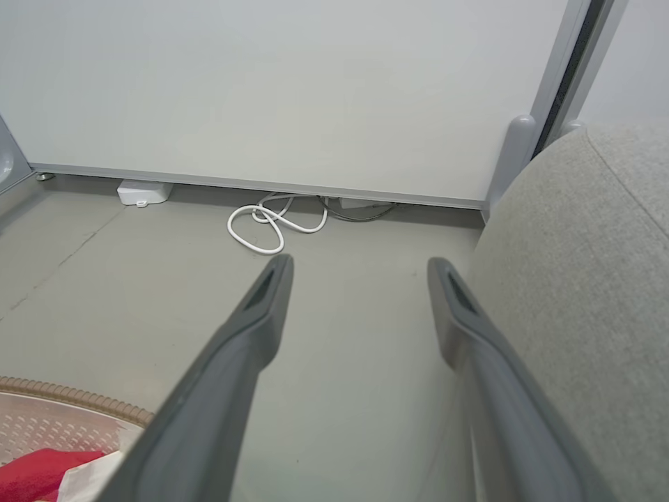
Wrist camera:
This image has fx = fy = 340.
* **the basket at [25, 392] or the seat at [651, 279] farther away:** basket
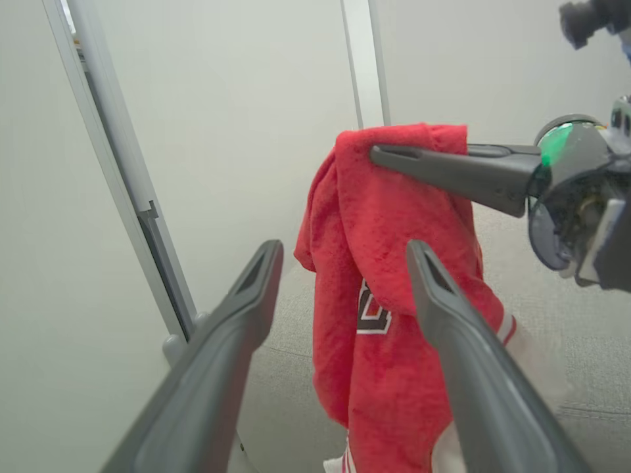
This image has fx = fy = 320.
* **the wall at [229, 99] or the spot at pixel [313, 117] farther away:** spot at pixel [313, 117]
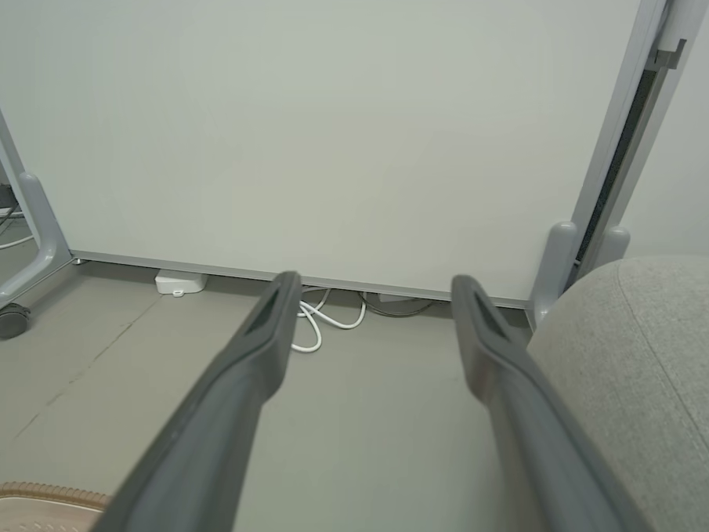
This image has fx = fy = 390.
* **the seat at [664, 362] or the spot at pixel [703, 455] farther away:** seat at [664, 362]
